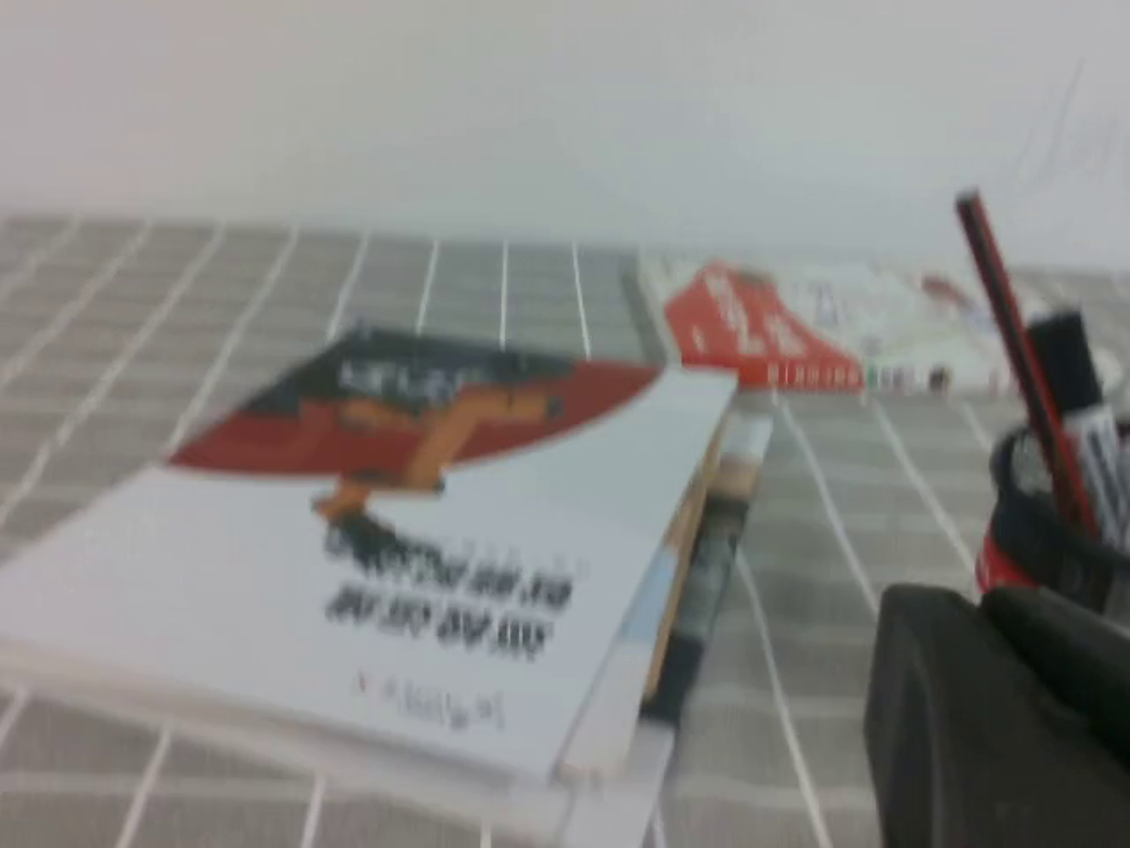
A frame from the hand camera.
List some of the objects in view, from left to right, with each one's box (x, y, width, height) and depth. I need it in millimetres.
1. red and white booklet: [0, 329, 734, 448]; 391 mm
2. red and white booklet: [639, 256, 376, 138]; 610 mm
3. red pen: [957, 191, 141, 348]; 306 mm
4. black pen holder: [976, 428, 154, 185]; 288 mm
5. black marker: [1028, 311, 102, 240]; 309 mm

